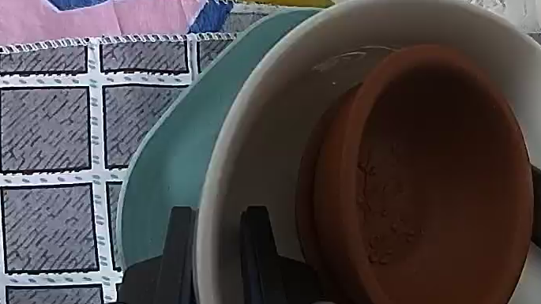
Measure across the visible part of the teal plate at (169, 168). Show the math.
Real span ≈ 9.5 cm
Opposite edges: (121, 251), (267, 16)
Span in pixels = √((267 − 121)² + (251 − 16)²) = 277 px
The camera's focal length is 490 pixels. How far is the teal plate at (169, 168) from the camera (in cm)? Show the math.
Depth = focal length × real span / span in pixels = 490 × 9.5 / 277 = 16.8 cm
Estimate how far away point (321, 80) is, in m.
0.114
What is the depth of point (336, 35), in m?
0.109
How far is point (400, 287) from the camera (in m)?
0.112
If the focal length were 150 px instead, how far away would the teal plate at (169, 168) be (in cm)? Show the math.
Depth = focal length × real span / span in pixels = 150 × 9.5 / 277 = 5.1 cm
